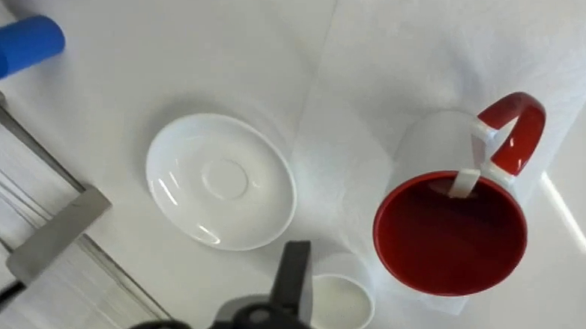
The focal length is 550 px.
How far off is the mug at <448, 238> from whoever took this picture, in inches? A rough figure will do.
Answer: About 14 inches from the camera.
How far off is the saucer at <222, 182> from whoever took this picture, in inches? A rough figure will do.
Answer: About 18 inches from the camera.
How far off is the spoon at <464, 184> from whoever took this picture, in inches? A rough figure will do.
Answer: About 12 inches from the camera.
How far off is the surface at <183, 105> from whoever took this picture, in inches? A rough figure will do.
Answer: About 17 inches from the camera.
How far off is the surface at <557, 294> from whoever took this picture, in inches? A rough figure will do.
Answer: About 17 inches from the camera.
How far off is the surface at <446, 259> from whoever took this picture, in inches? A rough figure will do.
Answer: About 13 inches from the camera.
